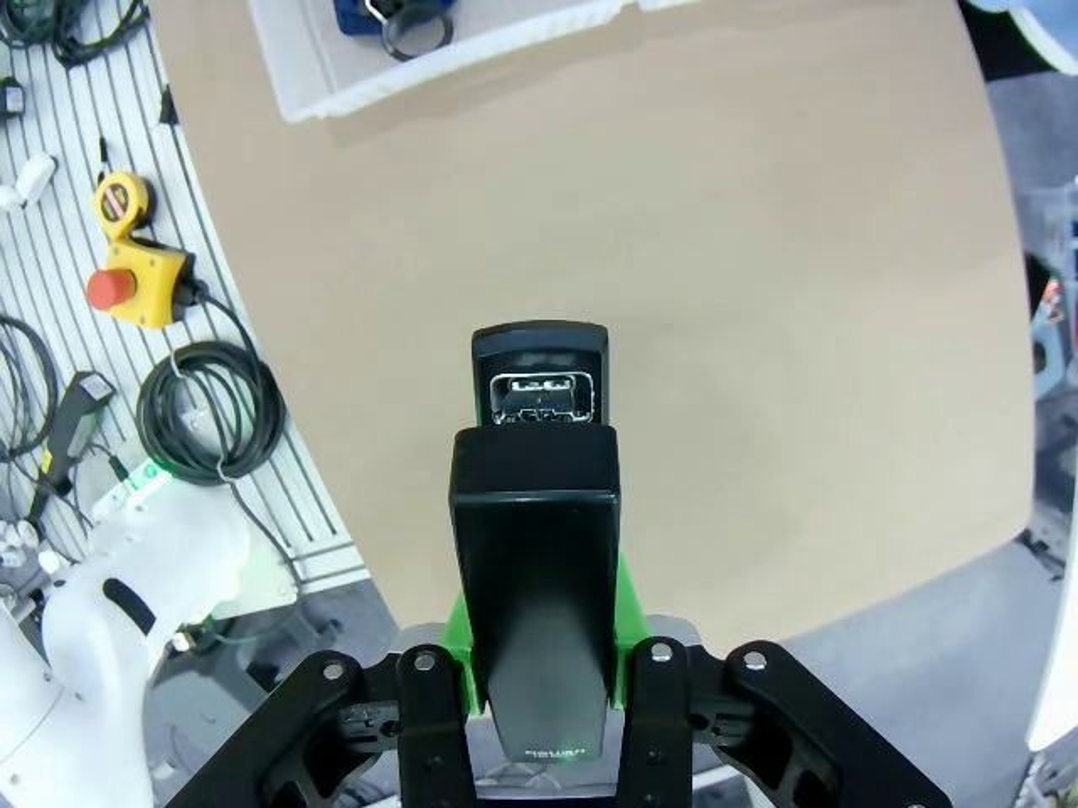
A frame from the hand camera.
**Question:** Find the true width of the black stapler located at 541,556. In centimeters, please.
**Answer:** 2.5 centimeters

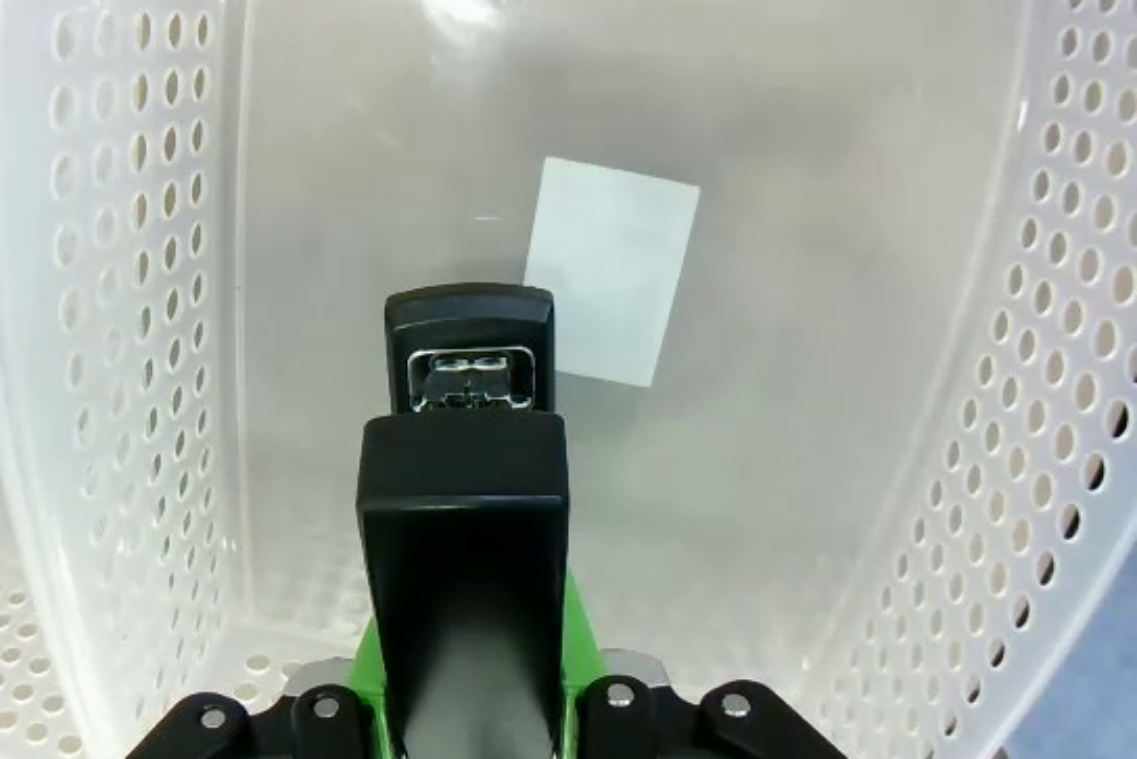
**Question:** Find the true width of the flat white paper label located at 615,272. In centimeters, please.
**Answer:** 3.5 centimeters

